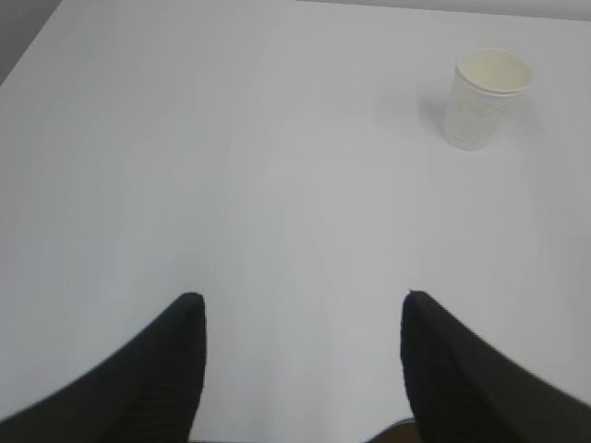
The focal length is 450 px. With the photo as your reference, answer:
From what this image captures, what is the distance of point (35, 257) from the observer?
0.41m

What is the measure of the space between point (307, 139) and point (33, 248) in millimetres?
288

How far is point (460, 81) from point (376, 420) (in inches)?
12.61

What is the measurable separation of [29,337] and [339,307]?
0.25 metres

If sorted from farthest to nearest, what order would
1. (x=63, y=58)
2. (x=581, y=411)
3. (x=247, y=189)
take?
(x=63, y=58), (x=247, y=189), (x=581, y=411)

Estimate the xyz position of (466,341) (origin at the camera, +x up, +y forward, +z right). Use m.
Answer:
(-0.027, 0.091, 0.034)

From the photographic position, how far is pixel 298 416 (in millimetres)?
330

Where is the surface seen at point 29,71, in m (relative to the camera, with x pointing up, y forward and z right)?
(0.166, 0.563, -0.327)

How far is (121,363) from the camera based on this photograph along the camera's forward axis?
3.27 inches

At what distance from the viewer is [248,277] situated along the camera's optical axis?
15.67 inches

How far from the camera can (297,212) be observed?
1.453 ft

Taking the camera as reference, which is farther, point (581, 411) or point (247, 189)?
point (247, 189)

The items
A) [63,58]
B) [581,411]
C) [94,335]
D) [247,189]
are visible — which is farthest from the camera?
[63,58]

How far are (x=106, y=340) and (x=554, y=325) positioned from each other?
36.4 cm

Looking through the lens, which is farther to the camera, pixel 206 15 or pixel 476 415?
pixel 206 15

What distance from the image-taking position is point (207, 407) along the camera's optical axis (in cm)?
33.2

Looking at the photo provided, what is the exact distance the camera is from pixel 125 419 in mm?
71

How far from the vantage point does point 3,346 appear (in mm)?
355

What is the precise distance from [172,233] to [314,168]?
0.16m

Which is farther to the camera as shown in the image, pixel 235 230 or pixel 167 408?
pixel 235 230

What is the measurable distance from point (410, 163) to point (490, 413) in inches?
17.13

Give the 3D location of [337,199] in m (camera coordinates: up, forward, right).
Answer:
(0.007, 0.455, 0.042)

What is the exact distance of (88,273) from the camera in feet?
1.30
